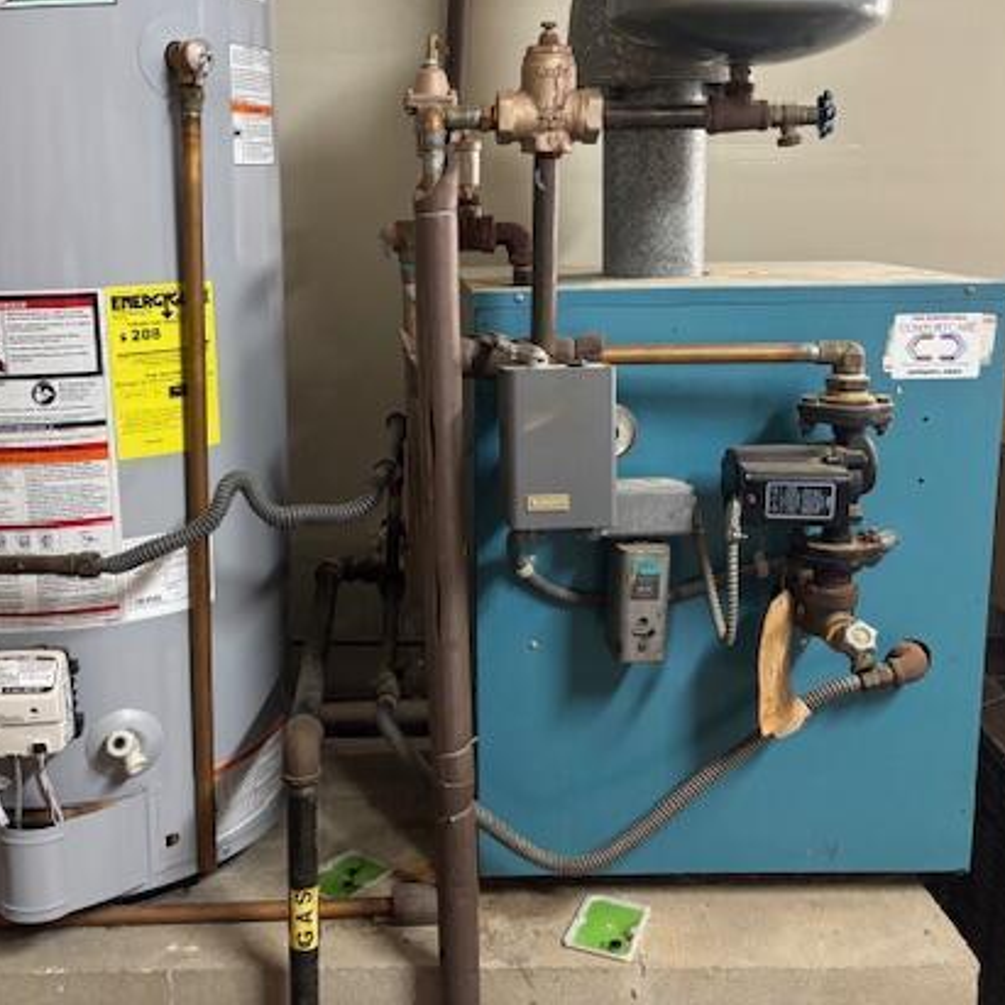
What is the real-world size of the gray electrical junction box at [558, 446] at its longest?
Roughly 0.17m.
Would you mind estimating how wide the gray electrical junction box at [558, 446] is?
Roughly 0.12m.
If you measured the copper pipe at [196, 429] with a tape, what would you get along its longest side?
Roughly 0.92m.
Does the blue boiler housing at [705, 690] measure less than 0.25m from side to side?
Nope.
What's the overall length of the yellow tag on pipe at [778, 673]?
Roughly 0.16m.
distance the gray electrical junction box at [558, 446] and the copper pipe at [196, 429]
Roughly 0.41m.
